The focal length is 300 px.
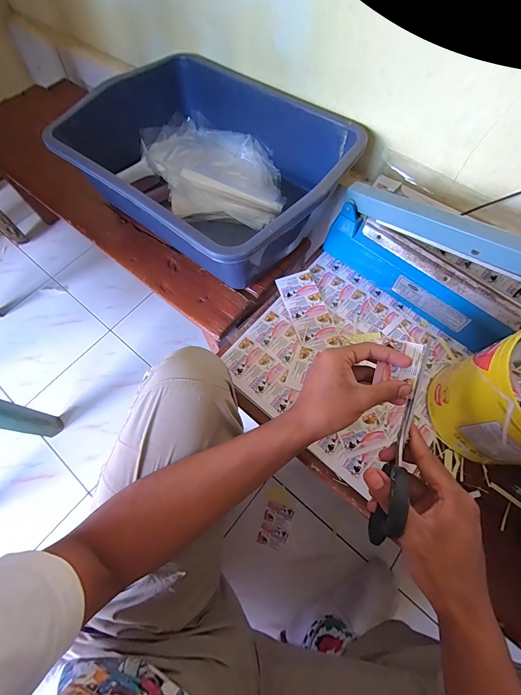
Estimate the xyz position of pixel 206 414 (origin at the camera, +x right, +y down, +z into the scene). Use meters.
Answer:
(-0.063, 0.078, 0.349)

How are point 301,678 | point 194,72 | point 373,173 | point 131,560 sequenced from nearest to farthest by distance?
point 131,560 < point 301,678 < point 373,173 < point 194,72

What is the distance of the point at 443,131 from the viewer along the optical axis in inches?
18.18

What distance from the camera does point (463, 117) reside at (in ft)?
1.42

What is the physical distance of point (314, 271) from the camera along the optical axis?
55.4 centimetres

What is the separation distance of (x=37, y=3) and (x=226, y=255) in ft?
3.73

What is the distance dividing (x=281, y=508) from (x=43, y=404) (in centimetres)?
66.8

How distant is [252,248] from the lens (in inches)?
16.08

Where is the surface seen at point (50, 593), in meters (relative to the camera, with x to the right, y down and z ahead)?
(-0.160, 0.187, 0.226)

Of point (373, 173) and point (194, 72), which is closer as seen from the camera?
point (373, 173)

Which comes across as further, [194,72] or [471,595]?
[194,72]

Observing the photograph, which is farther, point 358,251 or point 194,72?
point 194,72

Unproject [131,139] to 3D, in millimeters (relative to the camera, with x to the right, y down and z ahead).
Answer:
(-286, -460, 659)

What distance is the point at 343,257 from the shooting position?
0.55m

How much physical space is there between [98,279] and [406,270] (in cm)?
87.3

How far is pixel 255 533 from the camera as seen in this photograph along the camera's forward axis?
65.2 centimetres

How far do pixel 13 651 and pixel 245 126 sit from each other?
0.81m

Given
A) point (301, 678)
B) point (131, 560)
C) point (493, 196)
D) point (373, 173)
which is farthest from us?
point (373, 173)

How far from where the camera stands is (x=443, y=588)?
0.23 metres

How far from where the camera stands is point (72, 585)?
24.2 cm

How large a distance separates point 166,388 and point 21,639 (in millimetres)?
214

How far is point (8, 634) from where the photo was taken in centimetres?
19.1

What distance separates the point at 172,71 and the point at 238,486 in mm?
810
